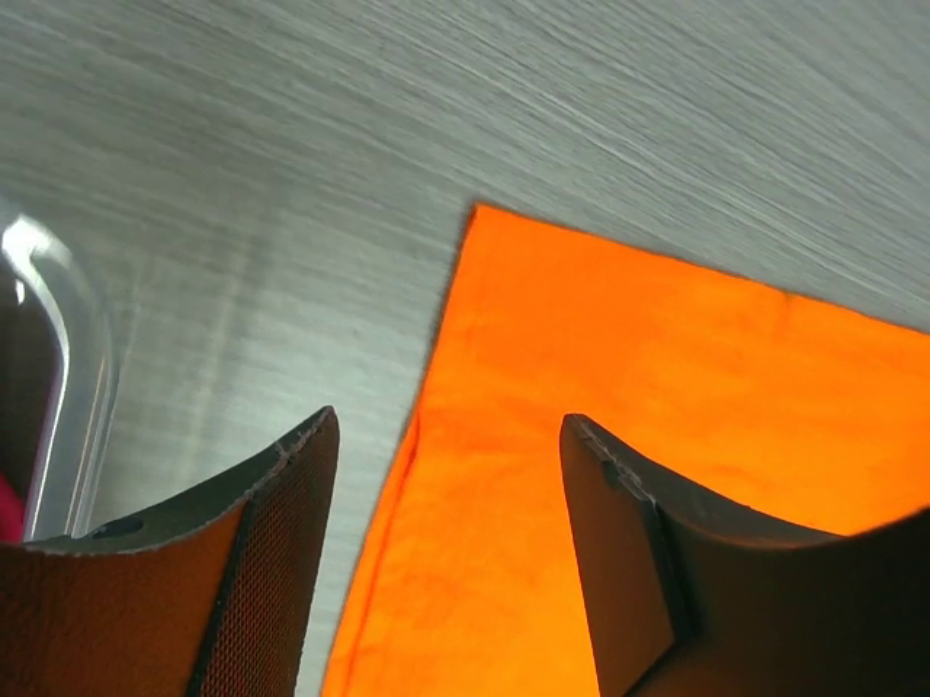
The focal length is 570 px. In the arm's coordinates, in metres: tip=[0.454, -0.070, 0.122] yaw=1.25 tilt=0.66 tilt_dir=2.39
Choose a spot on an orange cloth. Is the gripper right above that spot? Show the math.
Orange cloth: at (786, 400)
Going straight down, the gripper lands at: (379, 326)
Offset right in the image ≈ 0.239 m
Offset up in the image ≈ -0.063 m
Image right, in the arm's axes = (cos(yaw), sin(yaw)) = (cos(1.25), sin(1.25)) = (0.315, 0.949)
Image up, in the arm's axes = (-sin(yaw), cos(yaw)) = (-0.949, 0.315)
Move = offset right · image right + offset up · image up = 0.239 · (0.315, 0.949) + (-0.063) · (-0.949, 0.315) = (0.135, 0.207) m
Target = tip + move = (0.454, -0.070) + (0.135, 0.207) = (0.589, 0.137) m
Length of the move = √(0.135² + 0.207²) = 0.247 m
Lined up (within 0.02 m)? 0.247 ≥ 0.02, so no
